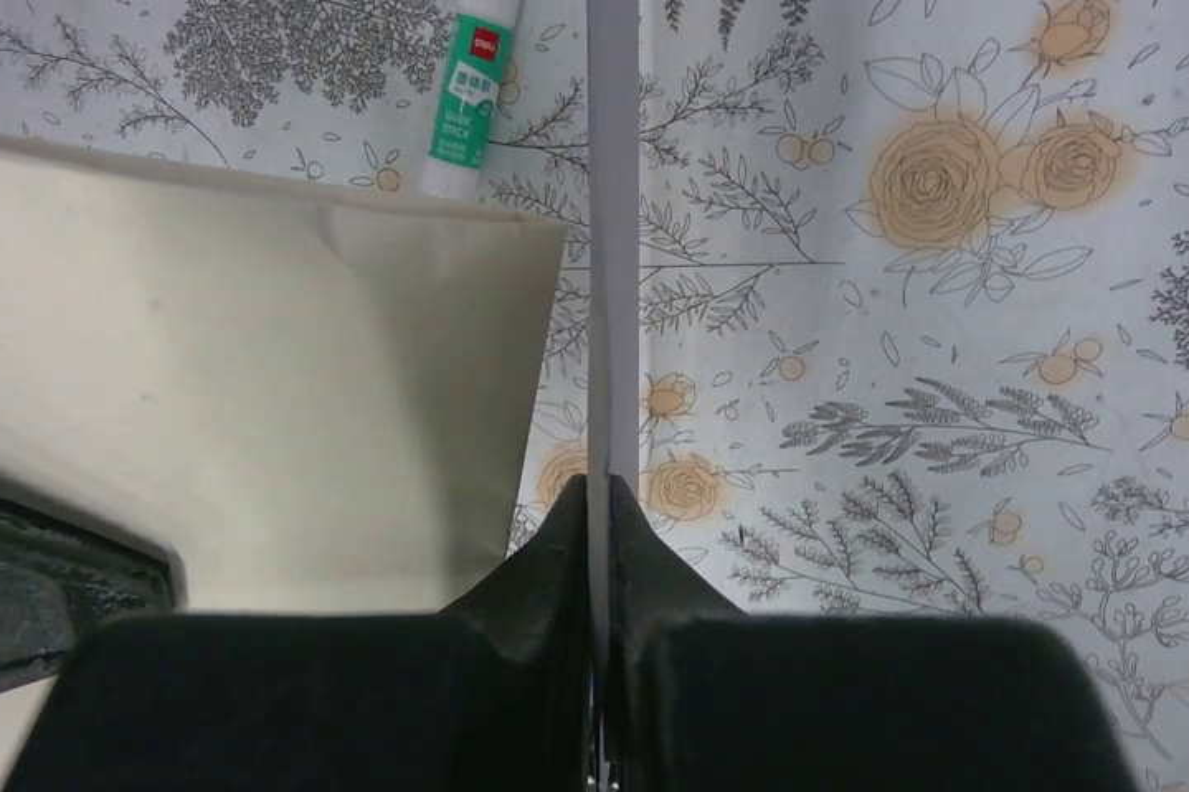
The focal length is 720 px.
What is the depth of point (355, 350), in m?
0.099
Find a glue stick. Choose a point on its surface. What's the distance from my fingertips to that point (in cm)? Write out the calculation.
Where the fingertips would meet: pixel (597, 492), depth ≈ 14.9 cm
Glue stick: pixel (479, 48), depth ≈ 24.6 cm
Forward = object depth − fingertip depth = 24.6 − 14.9 = 9.7 cm
Right of the fingertips ≈ -4.1 cm
Down from the fingertips ≈ -14.1 cm
Total distance = √(forward² + right² + down²) = √(9.7² + (-4.1)² + (-14.1)²) = 17.6 cm
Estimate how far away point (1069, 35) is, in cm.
21.6
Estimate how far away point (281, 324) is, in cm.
9.3
